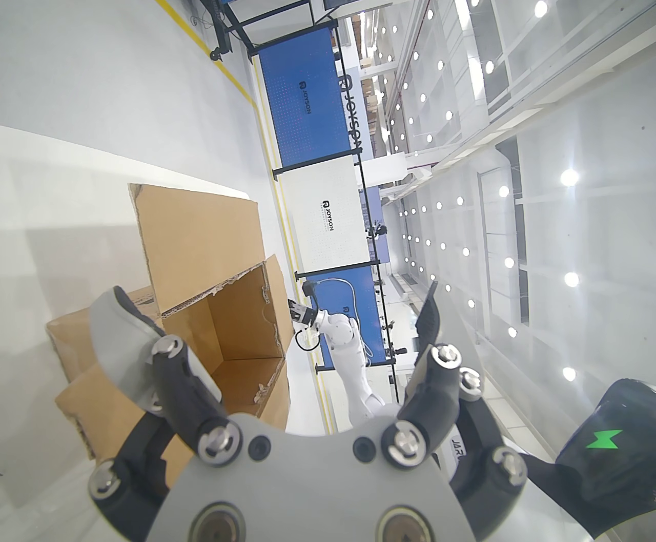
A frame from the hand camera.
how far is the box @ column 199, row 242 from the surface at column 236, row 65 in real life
3.23 m
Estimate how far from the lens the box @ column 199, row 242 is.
Its depth is about 0.29 m.
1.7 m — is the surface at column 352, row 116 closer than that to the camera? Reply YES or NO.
NO
